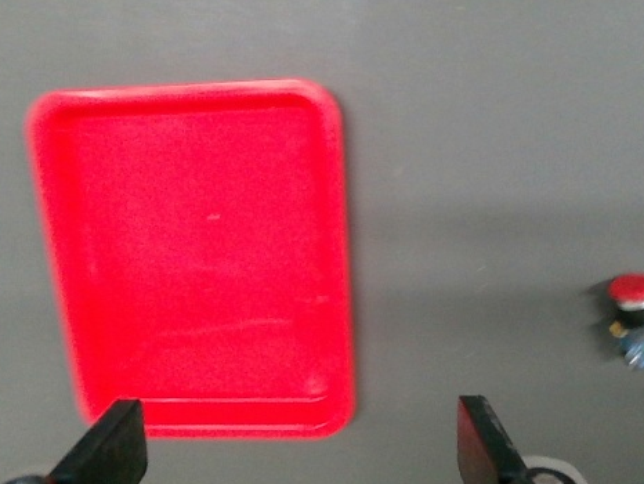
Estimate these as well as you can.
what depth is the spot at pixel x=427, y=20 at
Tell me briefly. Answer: In camera coordinates, the spot at pixel x=427, y=20 has a depth of 16.8 inches.
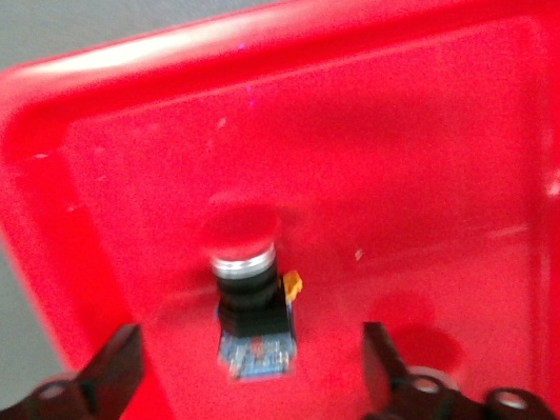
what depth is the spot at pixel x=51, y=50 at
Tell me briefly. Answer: In camera coordinates, the spot at pixel x=51, y=50 has a depth of 6.6 inches.
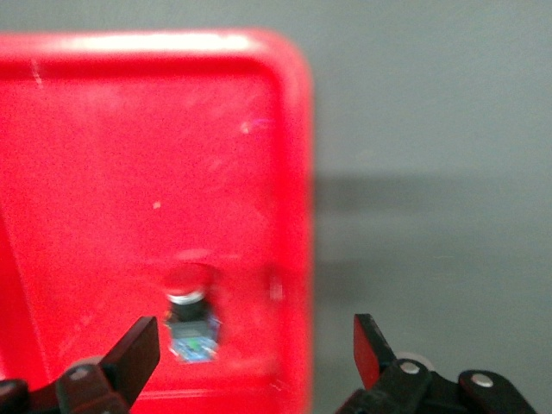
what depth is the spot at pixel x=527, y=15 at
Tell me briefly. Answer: In camera coordinates, the spot at pixel x=527, y=15 has a depth of 9.2 inches.
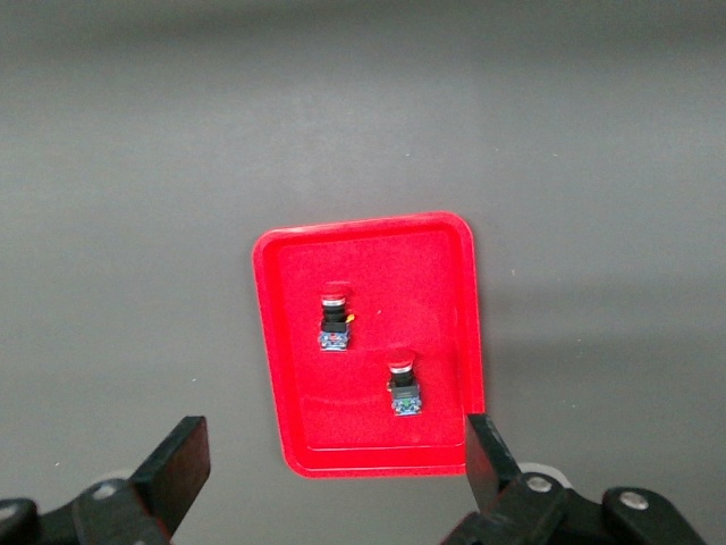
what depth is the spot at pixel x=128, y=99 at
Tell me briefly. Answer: In camera coordinates, the spot at pixel x=128, y=99 has a depth of 21.6 inches.
